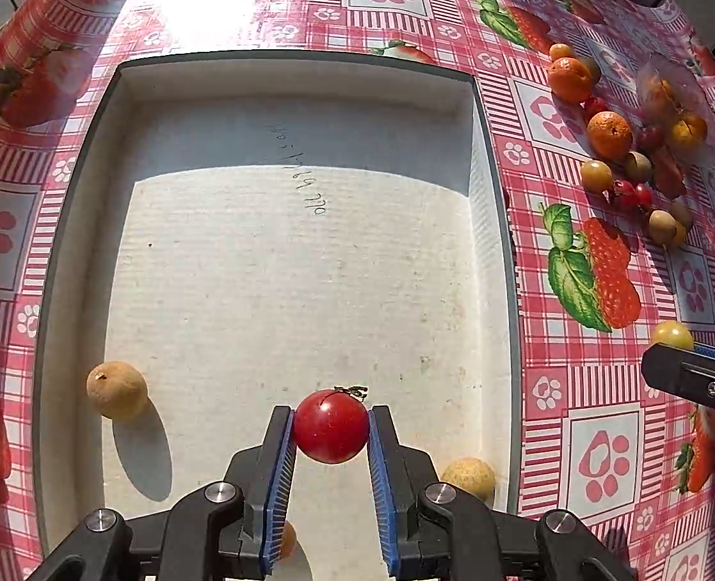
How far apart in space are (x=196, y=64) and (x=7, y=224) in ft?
0.467

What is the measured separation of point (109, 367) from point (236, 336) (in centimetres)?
5.8

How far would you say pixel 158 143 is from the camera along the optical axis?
0.619 ft

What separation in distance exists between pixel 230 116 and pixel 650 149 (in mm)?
327

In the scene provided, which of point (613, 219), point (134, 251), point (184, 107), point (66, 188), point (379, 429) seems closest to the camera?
point (379, 429)

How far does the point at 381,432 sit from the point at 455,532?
0.039 m

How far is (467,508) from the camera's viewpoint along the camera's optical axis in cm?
6.9

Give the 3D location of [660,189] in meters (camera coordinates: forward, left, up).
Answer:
(0.254, -0.256, 0.089)

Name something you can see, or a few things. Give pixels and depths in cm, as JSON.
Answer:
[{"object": "red cherry tomato", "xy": [331, 427], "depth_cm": 10.1}, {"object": "white tray", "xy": [290, 78], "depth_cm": 19.6}, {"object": "tan longan", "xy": [117, 389], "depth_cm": 13.3}]

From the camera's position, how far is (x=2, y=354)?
14.5cm

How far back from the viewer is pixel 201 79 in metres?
0.187

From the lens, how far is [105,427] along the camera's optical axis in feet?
0.484

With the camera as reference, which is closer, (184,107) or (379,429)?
(379,429)

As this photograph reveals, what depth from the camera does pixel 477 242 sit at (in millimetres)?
199

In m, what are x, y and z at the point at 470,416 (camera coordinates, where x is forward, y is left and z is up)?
(0.177, -0.054, -0.059)

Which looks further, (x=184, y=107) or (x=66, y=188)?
(x=184, y=107)

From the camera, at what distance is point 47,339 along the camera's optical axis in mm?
129

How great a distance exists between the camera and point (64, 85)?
190 millimetres
